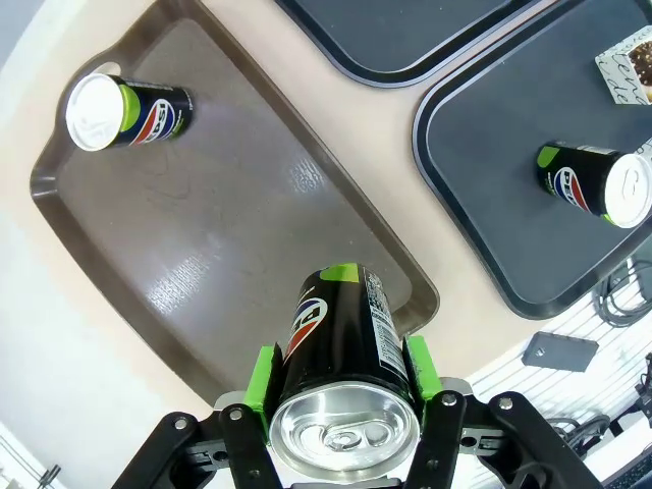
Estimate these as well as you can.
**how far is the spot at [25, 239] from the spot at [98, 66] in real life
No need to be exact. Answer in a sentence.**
The distance is about 26 cm.

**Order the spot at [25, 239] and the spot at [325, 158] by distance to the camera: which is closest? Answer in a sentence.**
It's the spot at [325, 158].

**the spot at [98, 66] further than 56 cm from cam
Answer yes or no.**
no

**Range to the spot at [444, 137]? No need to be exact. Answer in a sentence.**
That's 30 cm.

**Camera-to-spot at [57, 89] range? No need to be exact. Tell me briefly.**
Close to 30 cm.

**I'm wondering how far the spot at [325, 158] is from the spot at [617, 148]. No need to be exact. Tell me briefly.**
About 30 cm apart.

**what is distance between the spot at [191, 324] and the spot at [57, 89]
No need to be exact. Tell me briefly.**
Roughly 31 cm.

